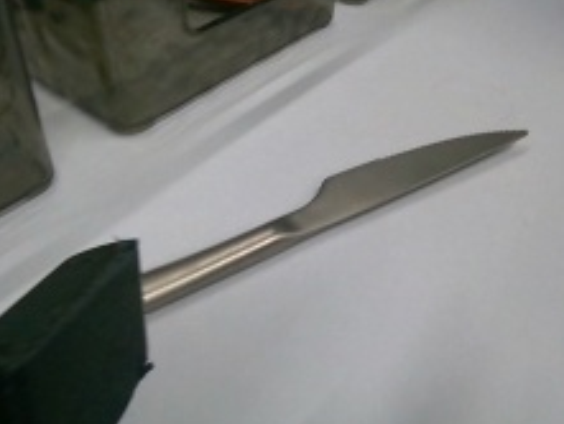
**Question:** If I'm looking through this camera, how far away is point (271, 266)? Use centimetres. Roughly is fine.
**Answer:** The camera is 18 cm from point (271, 266).

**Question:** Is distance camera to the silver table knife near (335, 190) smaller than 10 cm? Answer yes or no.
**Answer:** no

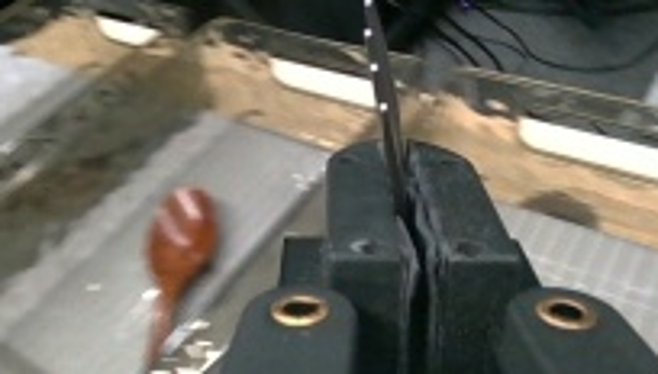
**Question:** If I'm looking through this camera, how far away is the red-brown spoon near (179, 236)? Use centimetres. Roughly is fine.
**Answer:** The camera is 39 cm from the red-brown spoon near (179, 236).

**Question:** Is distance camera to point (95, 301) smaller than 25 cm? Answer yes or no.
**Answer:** no

